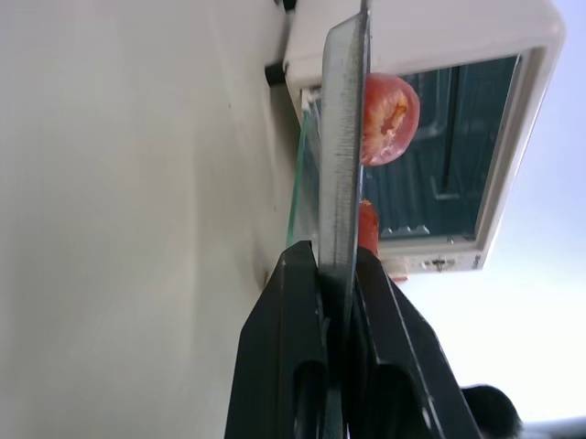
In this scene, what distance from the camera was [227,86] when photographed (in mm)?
198

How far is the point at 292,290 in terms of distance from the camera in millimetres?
68

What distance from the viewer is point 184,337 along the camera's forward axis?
14.8 centimetres

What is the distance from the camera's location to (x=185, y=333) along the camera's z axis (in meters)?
0.149

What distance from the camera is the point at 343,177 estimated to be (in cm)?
6.6

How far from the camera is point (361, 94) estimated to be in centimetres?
6.6

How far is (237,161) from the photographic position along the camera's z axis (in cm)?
20.6

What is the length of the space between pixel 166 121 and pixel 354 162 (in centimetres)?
10.3

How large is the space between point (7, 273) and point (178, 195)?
0.238 feet

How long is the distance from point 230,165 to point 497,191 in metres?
0.319

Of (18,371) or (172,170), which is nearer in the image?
(18,371)

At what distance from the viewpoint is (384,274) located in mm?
72

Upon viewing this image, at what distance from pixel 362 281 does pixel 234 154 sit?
14.9cm

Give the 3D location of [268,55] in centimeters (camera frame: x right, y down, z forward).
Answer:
(-1.8, -12.5, 26.9)

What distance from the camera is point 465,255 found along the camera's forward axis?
0.442 metres

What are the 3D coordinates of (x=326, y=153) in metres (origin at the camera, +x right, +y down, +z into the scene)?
(0.006, -0.013, 0.069)

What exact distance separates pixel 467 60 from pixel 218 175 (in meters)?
0.196

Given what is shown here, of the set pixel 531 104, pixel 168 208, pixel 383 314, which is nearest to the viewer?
pixel 383 314

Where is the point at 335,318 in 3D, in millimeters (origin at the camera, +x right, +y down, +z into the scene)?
(8, 18, 68)

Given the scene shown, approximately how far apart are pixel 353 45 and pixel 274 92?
0.732 ft

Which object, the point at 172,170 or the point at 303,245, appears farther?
the point at 172,170

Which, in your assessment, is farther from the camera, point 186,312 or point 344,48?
point 186,312

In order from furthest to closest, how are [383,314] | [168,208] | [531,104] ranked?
[531,104] → [168,208] → [383,314]
